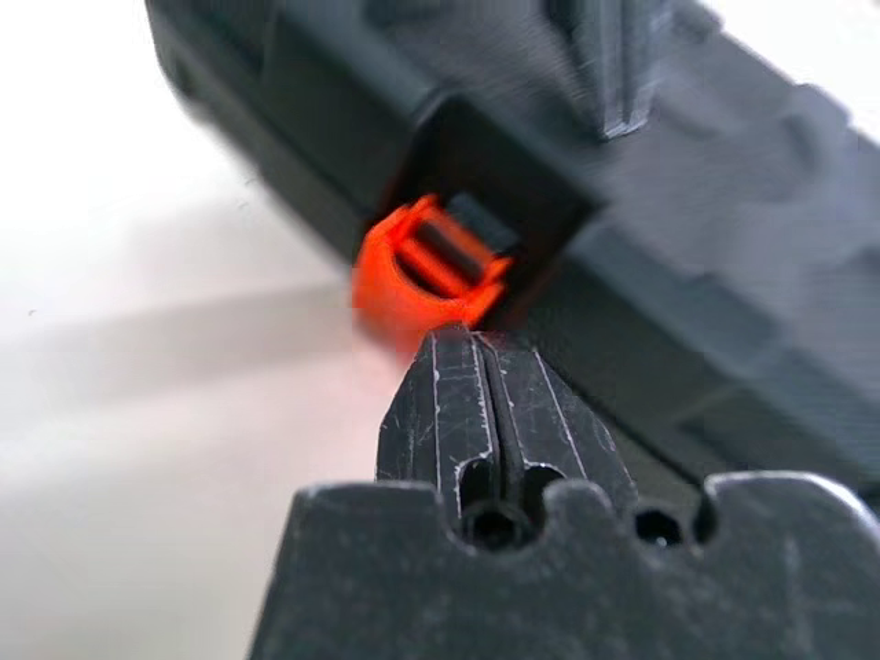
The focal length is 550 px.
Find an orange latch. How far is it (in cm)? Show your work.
Position in the image: (426, 275)
Edge pixels: (368, 233), (476, 322)
Apparent span = √((476 - 368)² + (322 - 233)²) = 140 px
Actual span ≈ 3.1 cm
Distance from the camera = focal length × actual span / apparent span = 550 × 3.1 / 140 = 12.2 cm
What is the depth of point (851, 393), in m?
0.100
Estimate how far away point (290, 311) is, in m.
0.133
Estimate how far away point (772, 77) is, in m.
0.162
